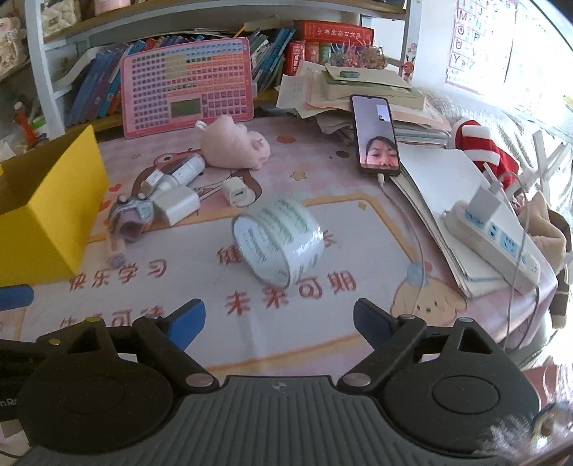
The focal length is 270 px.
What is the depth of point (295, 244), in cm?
22.2
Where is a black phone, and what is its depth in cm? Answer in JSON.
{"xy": [375, 138], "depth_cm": 41.7}
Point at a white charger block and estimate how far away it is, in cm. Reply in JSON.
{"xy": [179, 201], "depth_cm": 32.8}
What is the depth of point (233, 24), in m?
0.599
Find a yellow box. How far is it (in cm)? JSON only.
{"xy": [52, 188], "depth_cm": 22.7}
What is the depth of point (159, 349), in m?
0.068
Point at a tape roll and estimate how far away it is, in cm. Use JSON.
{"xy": [277, 237], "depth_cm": 21.6}
